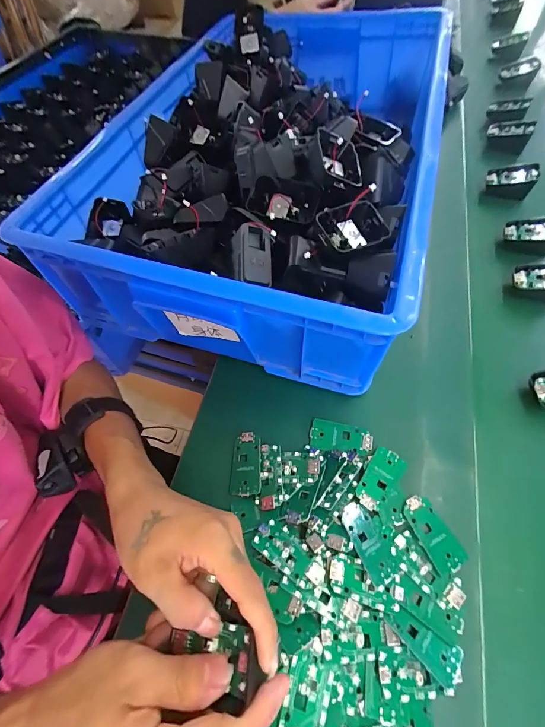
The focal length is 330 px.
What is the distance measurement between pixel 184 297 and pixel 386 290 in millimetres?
182

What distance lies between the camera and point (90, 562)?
1.257 feet

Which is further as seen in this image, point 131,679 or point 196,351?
point 196,351

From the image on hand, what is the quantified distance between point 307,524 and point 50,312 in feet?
1.102

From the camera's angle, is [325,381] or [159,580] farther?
[325,381]

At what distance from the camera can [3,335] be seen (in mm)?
252

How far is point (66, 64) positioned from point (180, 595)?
3.666 feet

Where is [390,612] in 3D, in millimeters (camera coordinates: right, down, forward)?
(95, 202, 270)

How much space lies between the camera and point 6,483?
305mm

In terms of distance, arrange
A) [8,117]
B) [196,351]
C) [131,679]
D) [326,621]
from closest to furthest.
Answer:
1. [131,679]
2. [326,621]
3. [196,351]
4. [8,117]

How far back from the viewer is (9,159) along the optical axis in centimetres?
63.1

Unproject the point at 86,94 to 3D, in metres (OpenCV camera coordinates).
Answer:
(-0.419, -0.607, 0.755)

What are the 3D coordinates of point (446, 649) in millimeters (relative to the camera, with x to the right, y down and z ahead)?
(136, 223, 260)

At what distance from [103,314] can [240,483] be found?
264 mm

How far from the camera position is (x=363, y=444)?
350 mm

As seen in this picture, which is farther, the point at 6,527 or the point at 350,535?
the point at 6,527

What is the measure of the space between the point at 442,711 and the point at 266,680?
0.162 metres

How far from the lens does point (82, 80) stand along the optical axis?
30.07 inches

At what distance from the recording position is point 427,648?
0.259 meters

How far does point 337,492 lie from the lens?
0.312 m

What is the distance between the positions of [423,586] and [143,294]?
0.359m

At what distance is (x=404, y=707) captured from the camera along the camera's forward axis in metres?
0.244

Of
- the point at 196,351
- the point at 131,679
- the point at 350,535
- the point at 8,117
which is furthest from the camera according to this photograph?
the point at 8,117
